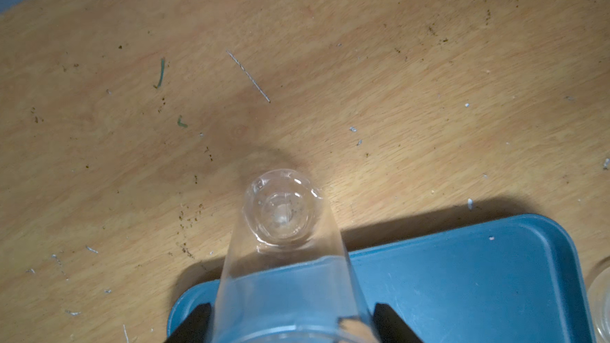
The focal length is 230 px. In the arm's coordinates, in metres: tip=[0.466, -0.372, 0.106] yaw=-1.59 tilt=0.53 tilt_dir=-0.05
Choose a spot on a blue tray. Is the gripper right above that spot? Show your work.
Blue tray: at (484, 286)
Going straight down, the gripper lands at: (286, 260)
Gap right in the picture ≈ 0.151 m
Gap up in the picture ≈ -0.018 m
Picture right, in the arm's axes = (cos(yaw), sin(yaw)) = (cos(-1.59), sin(-1.59)) = (-0.019, -1.000)
Picture up, in the arm's axes = (-sin(yaw), cos(yaw)) = (1.000, -0.019)
Move = gap right × picture right + gap up × picture up = 0.151 × (-0.019, -1.000) + (-0.018) × (1.000, -0.019) = (-0.021, -0.151) m
Goal = tip + move = (0.466, -0.372) + (-0.021, -0.151) = (0.445, -0.523) m
Length of the move = √((-0.021)² + (-0.151)²) = 0.152 m
Lined up (within 0.02 m)? 0.152 ≥ 0.02, so no
